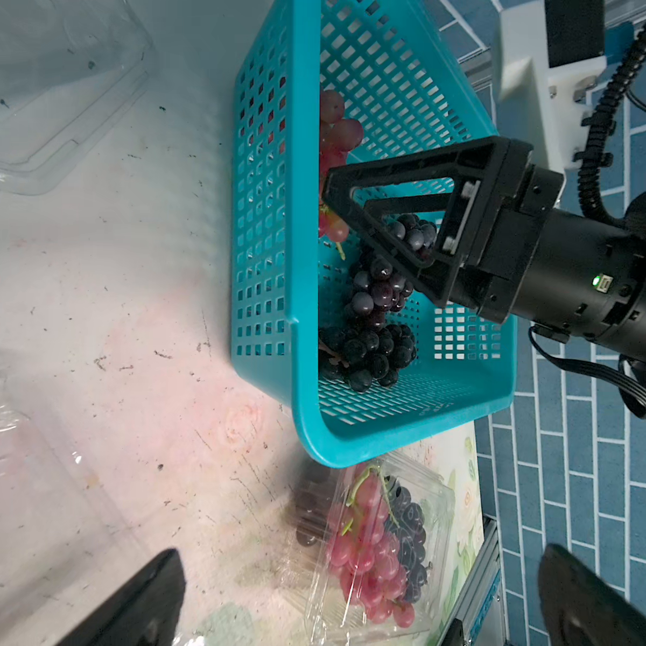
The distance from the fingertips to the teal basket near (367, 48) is 11.1 in.
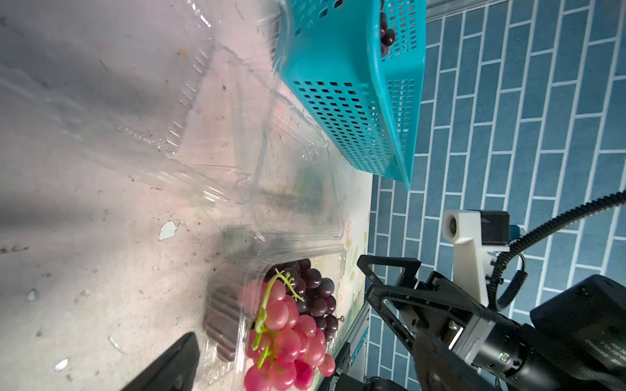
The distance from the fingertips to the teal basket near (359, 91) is 6.9 in.
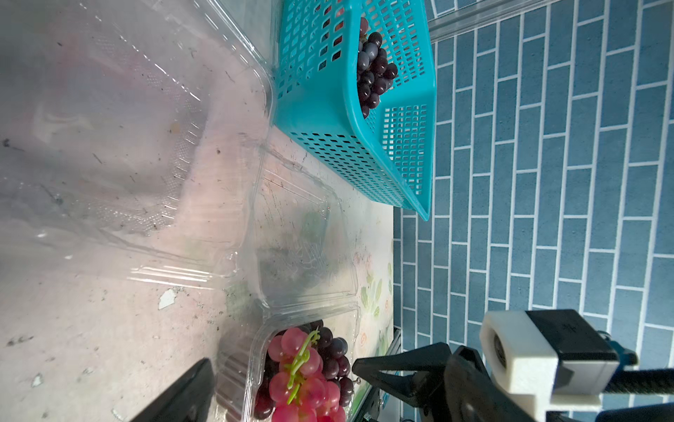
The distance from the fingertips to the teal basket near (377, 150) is 5.7 in.
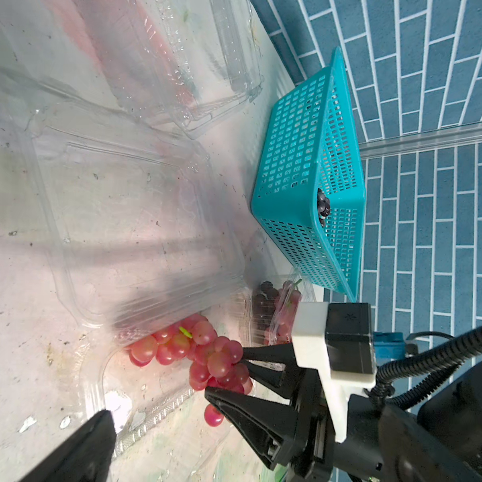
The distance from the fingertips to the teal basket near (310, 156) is 11.4 in.
